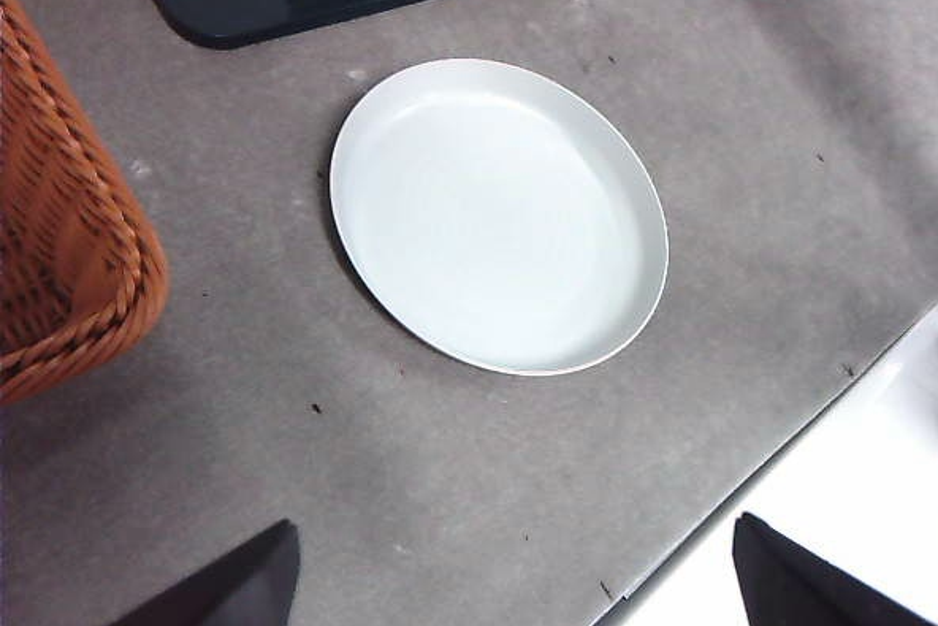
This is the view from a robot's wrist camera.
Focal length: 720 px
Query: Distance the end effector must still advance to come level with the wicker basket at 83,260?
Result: ~16.5 cm.
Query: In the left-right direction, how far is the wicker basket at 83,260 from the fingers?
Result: Left by 16.6 cm.
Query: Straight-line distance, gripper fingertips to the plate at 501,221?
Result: ~29.0 cm.
